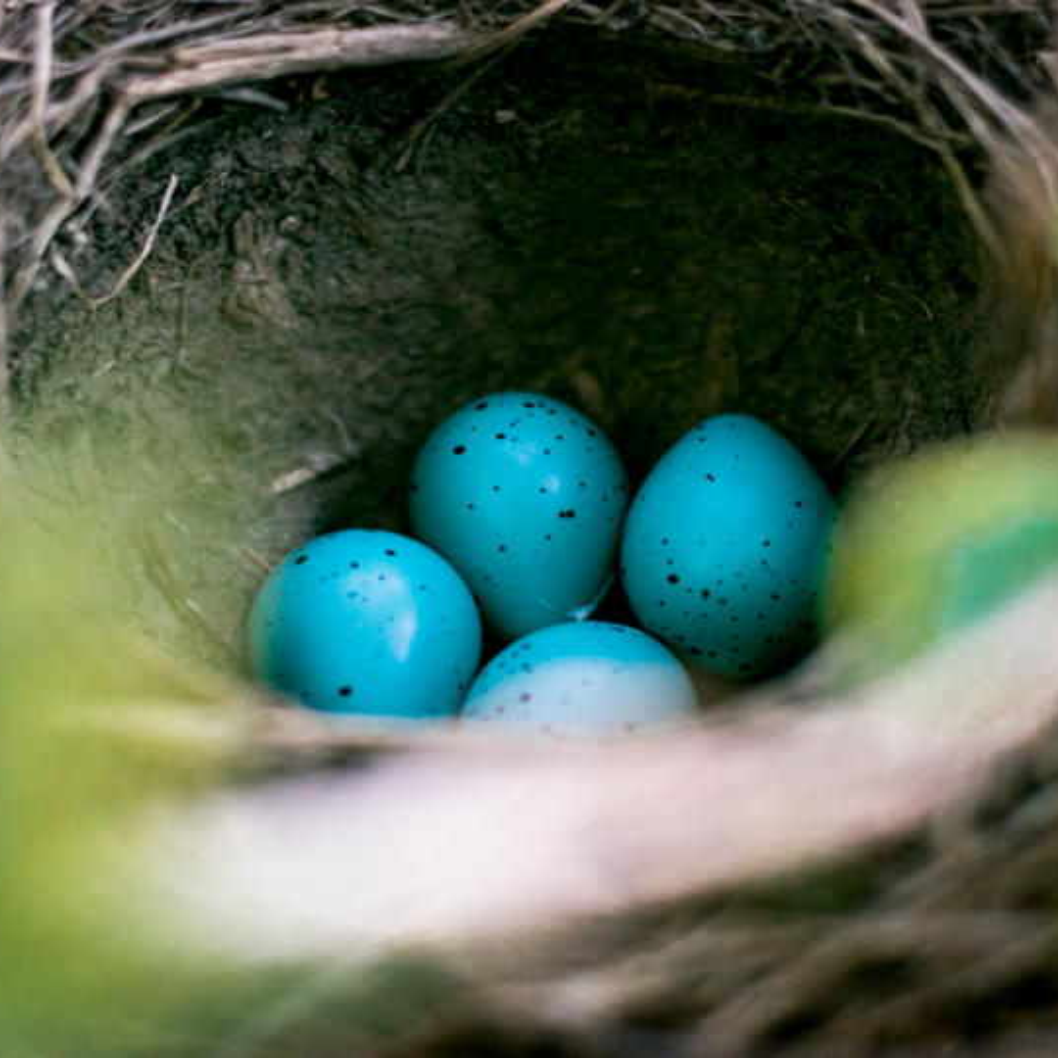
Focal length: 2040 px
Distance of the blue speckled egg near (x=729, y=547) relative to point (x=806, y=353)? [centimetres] 2.5
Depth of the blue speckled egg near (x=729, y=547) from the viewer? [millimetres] 196
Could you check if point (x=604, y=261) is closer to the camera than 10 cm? no
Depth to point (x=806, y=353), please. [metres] 0.208
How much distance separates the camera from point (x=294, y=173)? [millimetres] 208
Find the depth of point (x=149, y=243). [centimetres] 20.1
